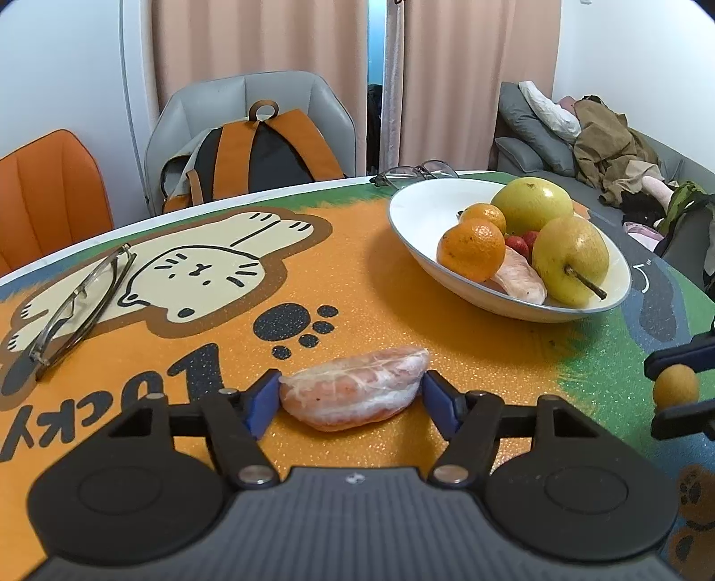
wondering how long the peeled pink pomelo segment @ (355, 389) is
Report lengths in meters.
I'd guess 0.065 m.

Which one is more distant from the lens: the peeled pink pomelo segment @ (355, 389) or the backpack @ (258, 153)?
Looks like the backpack.

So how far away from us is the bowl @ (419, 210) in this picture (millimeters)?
The camera is 271 mm from the bowl @ (419, 210).

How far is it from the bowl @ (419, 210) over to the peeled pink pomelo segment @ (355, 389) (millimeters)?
approx 183 mm

